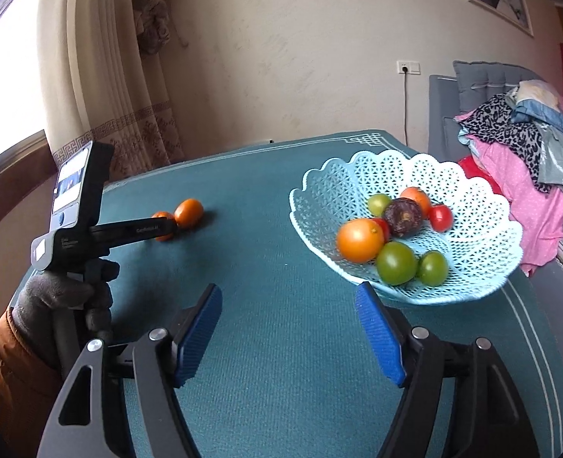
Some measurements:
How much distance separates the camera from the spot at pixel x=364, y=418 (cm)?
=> Looks like 10.4 cm.
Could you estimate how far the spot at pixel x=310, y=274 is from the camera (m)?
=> Close to 0.210 m.
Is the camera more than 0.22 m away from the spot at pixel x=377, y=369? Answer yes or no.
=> no
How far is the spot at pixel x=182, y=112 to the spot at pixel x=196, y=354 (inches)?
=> The distance is about 61.0 in.
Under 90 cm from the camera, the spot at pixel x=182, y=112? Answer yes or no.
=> no
